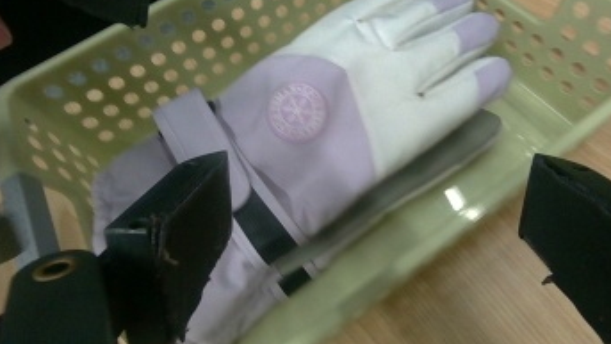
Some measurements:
(1) Please tell me the depth of the round embossed logo as seen from the camera. (in cm)
Solution: Somewhere near 18.7 cm.
(2) is the round embossed logo thinner than 1.3 cm across
Reply YES or NO.
Solution: NO.
(3) Not the pixel distance, the real one: how far is the round embossed logo @ column 298, row 111 from the pale green perforated basket @ column 588, row 56? (in cm)
Solution: Roughly 15.9 cm in a straight line.
(4) The pale green perforated basket — depth? (in cm)
Solution: Roughly 20.8 cm.
